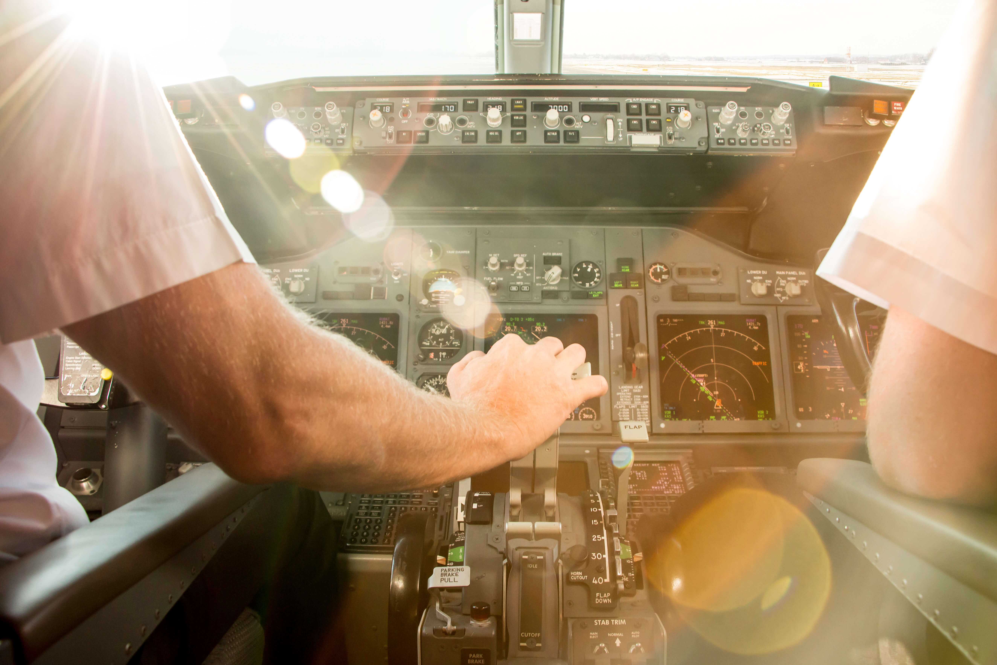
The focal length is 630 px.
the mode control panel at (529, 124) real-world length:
44 cm
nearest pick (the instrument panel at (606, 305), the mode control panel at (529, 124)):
the mode control panel
